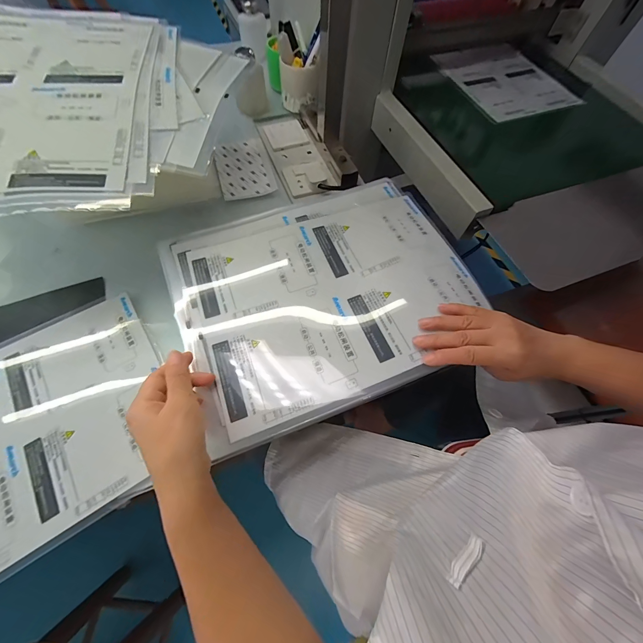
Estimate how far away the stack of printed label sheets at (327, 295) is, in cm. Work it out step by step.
Endpoints: (187, 347), (458, 256)
Actual size ≈ 38.7 cm
Size in the image = √((458 - 187)² + (347 - 256)²) = 286 px
Focal length ≈ 280 px
Depth = focal length × actual size / size in the image = 280 × 38.7 / 286 = 37.9 cm
